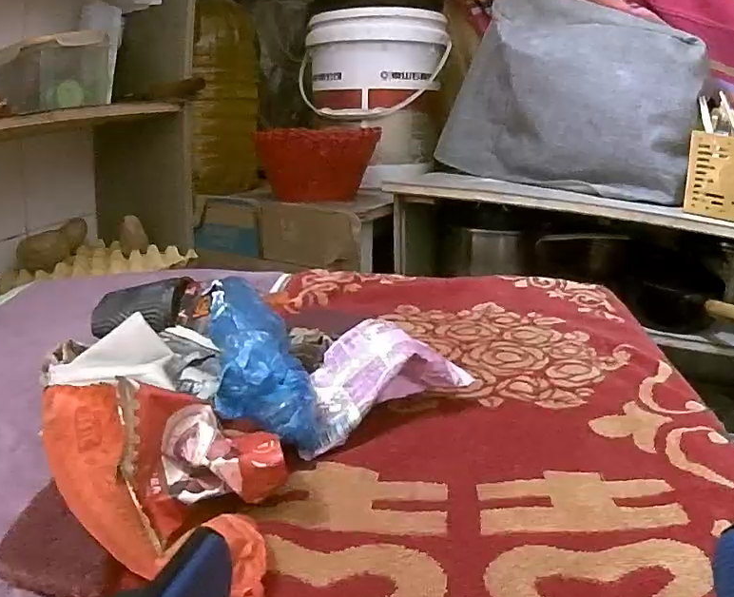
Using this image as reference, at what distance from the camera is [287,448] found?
313mm

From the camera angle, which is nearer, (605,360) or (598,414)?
(598,414)

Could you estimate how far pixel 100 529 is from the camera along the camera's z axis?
21.9cm

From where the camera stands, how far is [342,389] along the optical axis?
32.8cm

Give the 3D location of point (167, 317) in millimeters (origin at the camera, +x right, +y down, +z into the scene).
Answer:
(-155, 12, 437)

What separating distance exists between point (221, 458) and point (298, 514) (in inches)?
1.93

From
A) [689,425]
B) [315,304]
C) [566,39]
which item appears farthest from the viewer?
[566,39]

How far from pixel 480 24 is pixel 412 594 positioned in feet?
4.23

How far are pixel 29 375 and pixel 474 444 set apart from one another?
35.4 centimetres

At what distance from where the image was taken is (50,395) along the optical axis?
9.53 inches

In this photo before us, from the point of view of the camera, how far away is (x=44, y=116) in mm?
703

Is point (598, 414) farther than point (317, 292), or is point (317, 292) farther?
point (317, 292)

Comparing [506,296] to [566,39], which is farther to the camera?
[566,39]

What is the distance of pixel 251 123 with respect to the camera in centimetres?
118.0

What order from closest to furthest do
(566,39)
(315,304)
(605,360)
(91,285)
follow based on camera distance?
1. (605,360)
2. (315,304)
3. (91,285)
4. (566,39)

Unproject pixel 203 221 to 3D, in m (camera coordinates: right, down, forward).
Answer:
(-0.296, -0.141, 1.025)

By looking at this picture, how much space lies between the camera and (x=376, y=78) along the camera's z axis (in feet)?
3.63

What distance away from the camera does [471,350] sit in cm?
44.7

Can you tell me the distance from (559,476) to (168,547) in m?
0.20

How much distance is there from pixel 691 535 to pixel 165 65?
102.7 centimetres

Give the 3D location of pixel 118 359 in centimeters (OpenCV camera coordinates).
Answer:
(-14.5, 3.2, 31.6)

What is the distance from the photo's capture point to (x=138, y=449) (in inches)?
9.64

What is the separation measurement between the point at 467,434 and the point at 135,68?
952 mm
